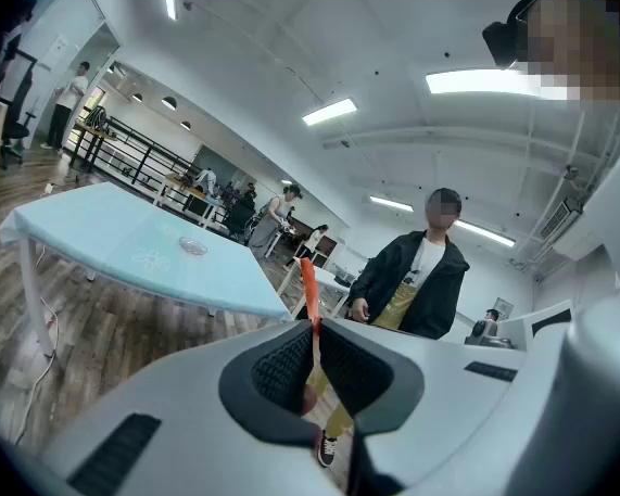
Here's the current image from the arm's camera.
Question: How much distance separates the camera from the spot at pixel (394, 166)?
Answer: 3100 millimetres

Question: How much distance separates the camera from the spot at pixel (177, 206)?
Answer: 2755 millimetres

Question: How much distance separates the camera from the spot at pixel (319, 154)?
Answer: 4007 millimetres

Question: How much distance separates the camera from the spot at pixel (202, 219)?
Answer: 3111 millimetres

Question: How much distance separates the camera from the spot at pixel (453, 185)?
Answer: 2383 millimetres

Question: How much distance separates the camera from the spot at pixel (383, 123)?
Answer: 2261 millimetres

